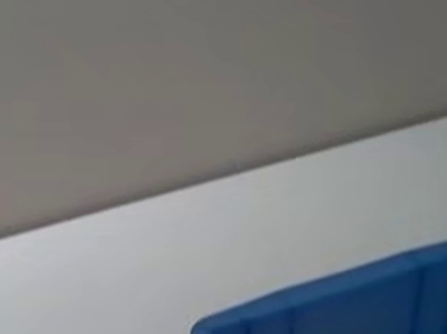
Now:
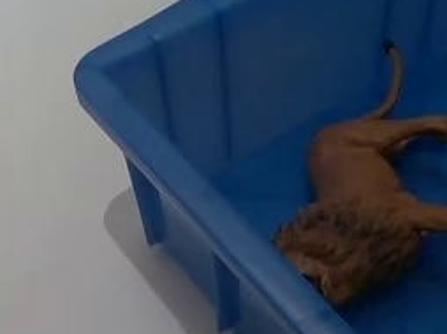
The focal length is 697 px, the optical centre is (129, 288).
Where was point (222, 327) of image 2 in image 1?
out of view
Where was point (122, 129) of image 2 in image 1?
out of view
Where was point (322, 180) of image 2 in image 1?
out of view
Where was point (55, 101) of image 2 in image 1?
[172, 333]
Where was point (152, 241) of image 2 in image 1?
out of view
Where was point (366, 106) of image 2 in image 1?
out of view
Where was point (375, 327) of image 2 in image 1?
out of view
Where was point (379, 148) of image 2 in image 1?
out of view
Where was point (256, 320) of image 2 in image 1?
out of view
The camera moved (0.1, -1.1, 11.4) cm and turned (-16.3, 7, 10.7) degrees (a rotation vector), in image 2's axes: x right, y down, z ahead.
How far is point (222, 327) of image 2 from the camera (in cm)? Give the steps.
In image 1: out of view, so can't triangulate
Depth by eye ≈ 22.3 cm
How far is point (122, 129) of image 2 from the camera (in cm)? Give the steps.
In image 1: out of view, so can't triangulate
Depth by eye ≈ 18.6 cm
